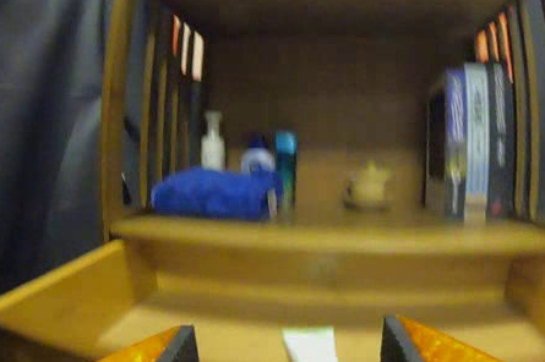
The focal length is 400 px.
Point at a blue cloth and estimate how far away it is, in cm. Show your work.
Position in the image: (199, 192)
Endpoints: (152, 190), (268, 196)
Size in pixels = sqrt((268 - 152)^2 + (196 - 190)^2) = 116 px
Real size ≈ 17.8 cm
Distance from the camera = focal length * real size / size in pixels = 400 * 17.8 / 116 = 61.4 cm
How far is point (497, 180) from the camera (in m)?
0.551
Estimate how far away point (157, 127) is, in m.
0.636
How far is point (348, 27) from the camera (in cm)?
73.8
